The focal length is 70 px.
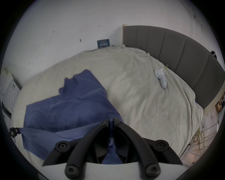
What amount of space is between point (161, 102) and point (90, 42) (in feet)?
3.248

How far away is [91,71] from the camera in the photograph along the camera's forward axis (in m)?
0.366

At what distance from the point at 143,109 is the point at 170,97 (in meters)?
0.163

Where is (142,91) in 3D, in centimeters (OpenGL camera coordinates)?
(12.3, -0.6, -25.7)

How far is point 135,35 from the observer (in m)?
0.494

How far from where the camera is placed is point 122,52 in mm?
528

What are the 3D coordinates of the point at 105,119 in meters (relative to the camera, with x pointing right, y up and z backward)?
(-0.022, -0.084, -0.182)

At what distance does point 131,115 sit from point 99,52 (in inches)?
25.15

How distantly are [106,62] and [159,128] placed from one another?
0.454 metres

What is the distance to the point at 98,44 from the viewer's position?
30.88 inches

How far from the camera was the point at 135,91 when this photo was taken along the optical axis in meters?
0.260

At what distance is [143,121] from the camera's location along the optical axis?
0.188 meters

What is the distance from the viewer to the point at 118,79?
30.6cm

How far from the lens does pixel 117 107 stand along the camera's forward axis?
0.733 feet

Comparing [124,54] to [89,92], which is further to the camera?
[124,54]

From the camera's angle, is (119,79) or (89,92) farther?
(119,79)

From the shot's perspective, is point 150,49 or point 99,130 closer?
point 99,130

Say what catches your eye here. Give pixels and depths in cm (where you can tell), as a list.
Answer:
- shirt (67, 107): 21.1 cm
- dark padded headboard (176, 51)
